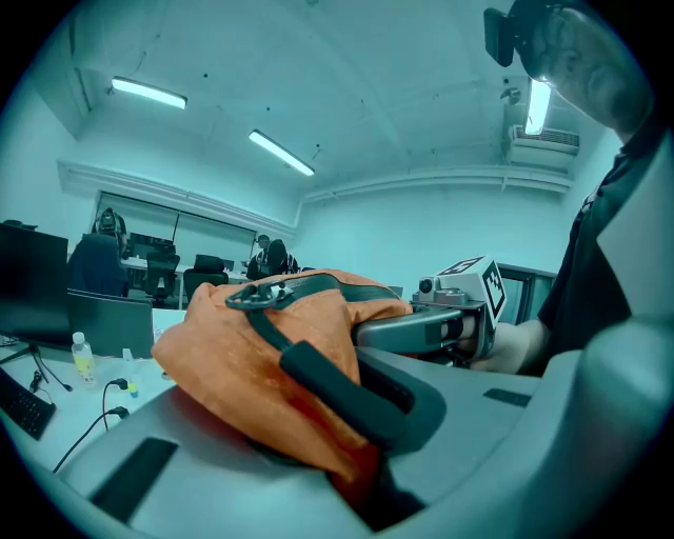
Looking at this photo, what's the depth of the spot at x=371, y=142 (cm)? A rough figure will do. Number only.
213
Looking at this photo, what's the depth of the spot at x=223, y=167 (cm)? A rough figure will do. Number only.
231
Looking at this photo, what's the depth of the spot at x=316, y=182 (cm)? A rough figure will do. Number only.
324
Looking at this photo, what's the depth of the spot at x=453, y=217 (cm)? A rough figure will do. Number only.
194
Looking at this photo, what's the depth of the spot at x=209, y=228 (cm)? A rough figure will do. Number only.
274
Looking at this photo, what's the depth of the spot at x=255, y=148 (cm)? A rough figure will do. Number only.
234
